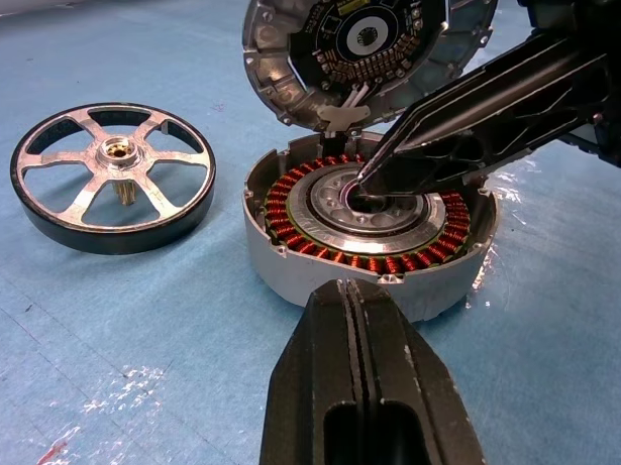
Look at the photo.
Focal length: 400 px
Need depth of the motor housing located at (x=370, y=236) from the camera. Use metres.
0.139 metres.
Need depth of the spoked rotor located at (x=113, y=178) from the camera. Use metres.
0.170 metres.
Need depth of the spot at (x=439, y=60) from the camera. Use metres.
0.161 metres.
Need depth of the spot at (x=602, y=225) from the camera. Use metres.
0.187 metres.
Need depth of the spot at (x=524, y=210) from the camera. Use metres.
0.195 metres.
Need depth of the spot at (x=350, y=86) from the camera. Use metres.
0.168 metres.
